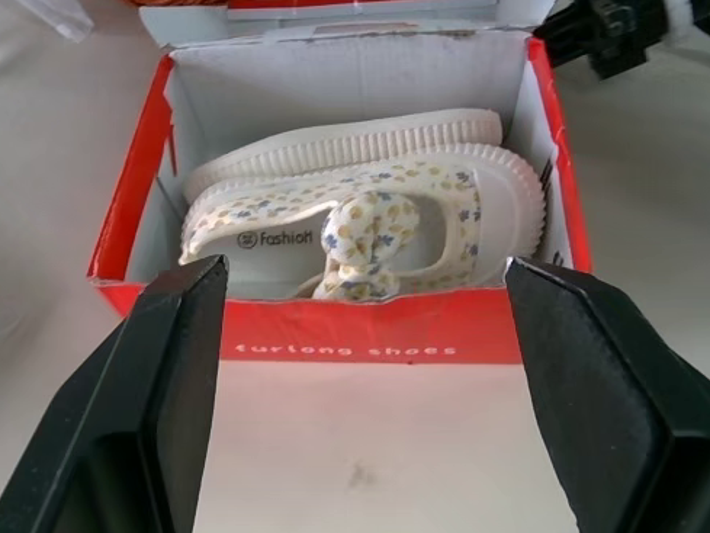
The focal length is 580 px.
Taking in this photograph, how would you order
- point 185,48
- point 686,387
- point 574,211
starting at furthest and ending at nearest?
point 185,48 > point 574,211 > point 686,387

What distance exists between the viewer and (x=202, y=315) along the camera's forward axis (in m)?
0.08

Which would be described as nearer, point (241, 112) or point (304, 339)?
point (304, 339)

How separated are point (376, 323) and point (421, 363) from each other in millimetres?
54

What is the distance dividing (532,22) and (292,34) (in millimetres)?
119

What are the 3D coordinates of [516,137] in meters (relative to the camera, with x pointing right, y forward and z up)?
(0.083, 0.299, 0.067)

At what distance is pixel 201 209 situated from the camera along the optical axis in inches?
10.33

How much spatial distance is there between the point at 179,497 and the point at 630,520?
0.178ft

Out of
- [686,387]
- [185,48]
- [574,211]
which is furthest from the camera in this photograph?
[185,48]

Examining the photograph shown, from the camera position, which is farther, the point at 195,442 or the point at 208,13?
the point at 208,13

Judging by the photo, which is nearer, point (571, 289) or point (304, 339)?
point (571, 289)

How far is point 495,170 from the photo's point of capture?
0.809 feet

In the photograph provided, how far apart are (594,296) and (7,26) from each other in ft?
1.79

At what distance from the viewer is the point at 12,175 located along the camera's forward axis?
37.1 cm

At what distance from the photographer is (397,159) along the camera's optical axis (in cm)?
25.7

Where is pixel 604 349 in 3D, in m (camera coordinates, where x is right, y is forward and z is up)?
(0.031, 0.073, -0.010)

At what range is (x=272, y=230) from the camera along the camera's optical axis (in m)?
0.25

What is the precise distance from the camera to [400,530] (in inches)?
9.54

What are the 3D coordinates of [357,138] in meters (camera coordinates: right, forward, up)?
(0.001, 0.271, 0.061)

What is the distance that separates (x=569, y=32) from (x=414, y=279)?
18.0 cm

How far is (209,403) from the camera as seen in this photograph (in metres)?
0.08

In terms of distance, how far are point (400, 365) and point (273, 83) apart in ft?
0.53

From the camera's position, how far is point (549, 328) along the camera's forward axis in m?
0.09
